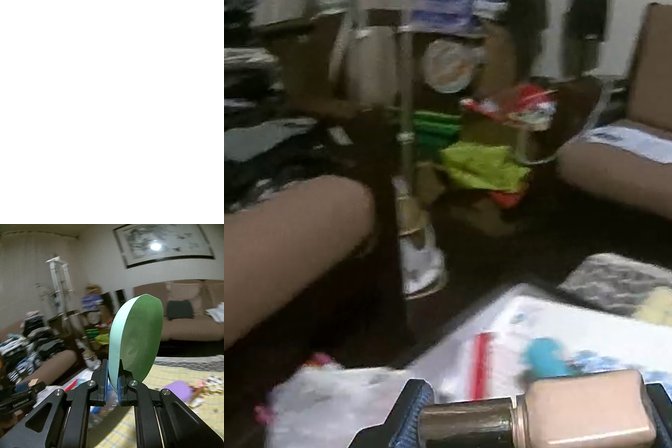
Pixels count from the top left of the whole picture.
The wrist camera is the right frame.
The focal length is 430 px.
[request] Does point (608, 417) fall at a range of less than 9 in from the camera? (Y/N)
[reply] Y
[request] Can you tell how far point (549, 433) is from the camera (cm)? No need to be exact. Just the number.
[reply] 9
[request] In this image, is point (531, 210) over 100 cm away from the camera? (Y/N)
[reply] Y
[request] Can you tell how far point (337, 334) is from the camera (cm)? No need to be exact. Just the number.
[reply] 92
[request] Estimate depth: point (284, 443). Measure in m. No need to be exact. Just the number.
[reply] 0.24
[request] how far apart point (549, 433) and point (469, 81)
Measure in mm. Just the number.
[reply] 1717
